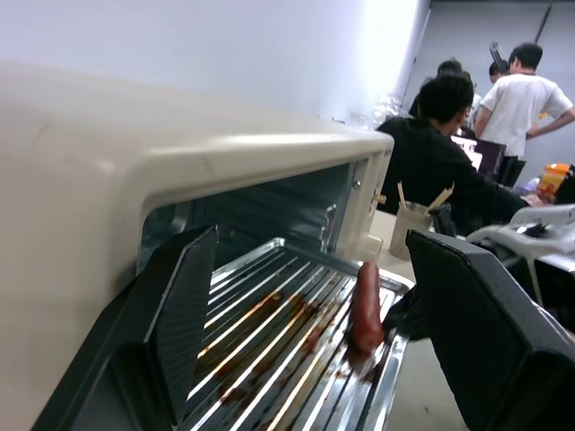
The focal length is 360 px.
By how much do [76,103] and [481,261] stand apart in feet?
0.44

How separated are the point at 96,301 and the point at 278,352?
0.18 meters

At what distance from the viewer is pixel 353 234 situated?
36.7cm

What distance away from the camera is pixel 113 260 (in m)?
0.08

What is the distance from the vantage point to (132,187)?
8.3cm

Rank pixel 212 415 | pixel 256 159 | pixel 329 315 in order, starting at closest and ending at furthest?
pixel 256 159 < pixel 212 415 < pixel 329 315

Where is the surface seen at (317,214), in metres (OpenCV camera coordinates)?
(0.032, -0.003, 0.376)

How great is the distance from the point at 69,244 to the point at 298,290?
0.25 m

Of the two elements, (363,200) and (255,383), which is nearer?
(255,383)

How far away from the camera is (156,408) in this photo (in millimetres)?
65

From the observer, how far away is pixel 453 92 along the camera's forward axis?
1172mm

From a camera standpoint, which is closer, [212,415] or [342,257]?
[212,415]

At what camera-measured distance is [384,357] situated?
0.831 feet

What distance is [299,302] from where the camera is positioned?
29.7 cm

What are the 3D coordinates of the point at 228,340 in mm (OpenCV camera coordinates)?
(-39, 83, 237)

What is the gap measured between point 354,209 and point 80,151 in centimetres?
30.0

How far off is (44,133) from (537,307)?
4.60 inches

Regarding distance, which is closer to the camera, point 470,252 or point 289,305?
point 470,252

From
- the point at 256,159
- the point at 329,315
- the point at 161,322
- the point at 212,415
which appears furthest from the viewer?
the point at 329,315

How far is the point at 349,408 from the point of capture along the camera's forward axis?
20.6 centimetres

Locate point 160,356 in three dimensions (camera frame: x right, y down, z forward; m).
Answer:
(-0.022, 0.024, 0.061)

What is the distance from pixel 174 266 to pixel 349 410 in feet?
0.57

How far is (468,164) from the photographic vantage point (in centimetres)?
112.7
